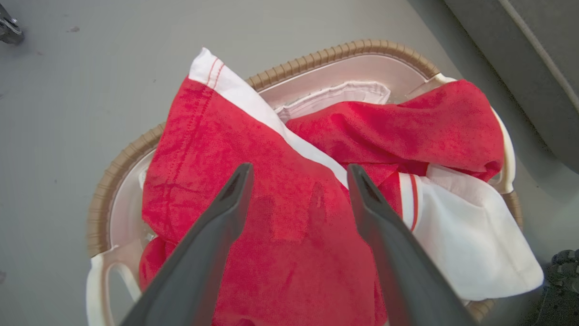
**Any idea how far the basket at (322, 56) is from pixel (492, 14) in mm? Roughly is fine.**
301 millimeters

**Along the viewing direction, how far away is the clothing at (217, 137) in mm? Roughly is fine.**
157 millimeters

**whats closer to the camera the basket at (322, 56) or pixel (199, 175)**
pixel (199, 175)

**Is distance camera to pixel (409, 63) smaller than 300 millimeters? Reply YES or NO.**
YES

